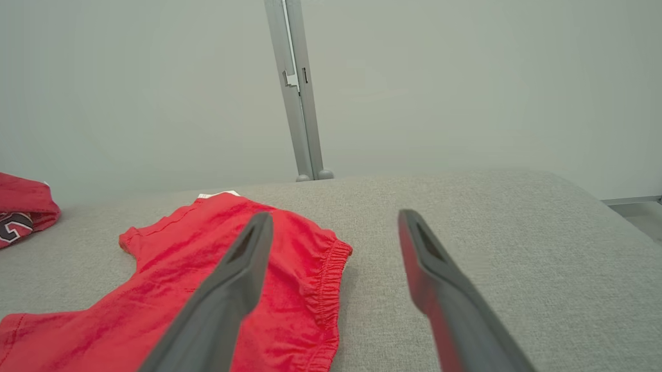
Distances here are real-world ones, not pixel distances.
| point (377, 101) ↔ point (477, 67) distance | 22 centimetres. |
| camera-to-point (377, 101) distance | 73 centimetres. |
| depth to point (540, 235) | 32 centimetres. |
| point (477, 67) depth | 68 centimetres. |
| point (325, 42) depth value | 68 centimetres. |
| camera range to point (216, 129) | 76 centimetres. |
